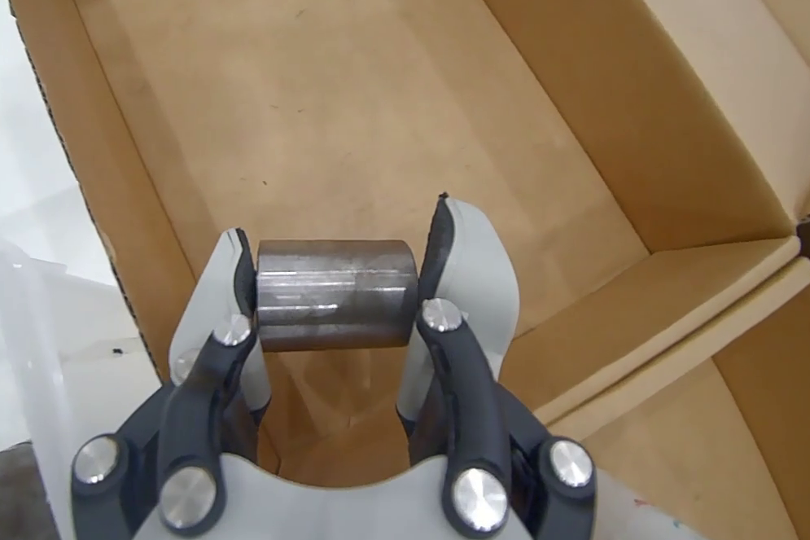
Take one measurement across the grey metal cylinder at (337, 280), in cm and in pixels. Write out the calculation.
Physical size ≈ 3.1 cm
Edge pixels: (337, 240), (337, 348)
Size in the image = 348 − 240 = 108 px
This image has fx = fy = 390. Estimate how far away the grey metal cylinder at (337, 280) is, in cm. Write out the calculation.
Distance from the camera = focal length × physical size ÷ size in the image = 390 × 3.1 ÷ 108 = 11.2 cm
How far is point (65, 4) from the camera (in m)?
0.20
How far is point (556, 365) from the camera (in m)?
0.13
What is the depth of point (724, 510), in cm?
16.0
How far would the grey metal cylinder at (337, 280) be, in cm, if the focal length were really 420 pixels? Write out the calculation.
Distance from the camera = focal length × physical size ÷ size in the image = 420 × 3.1 ÷ 108 = 12.1 cm
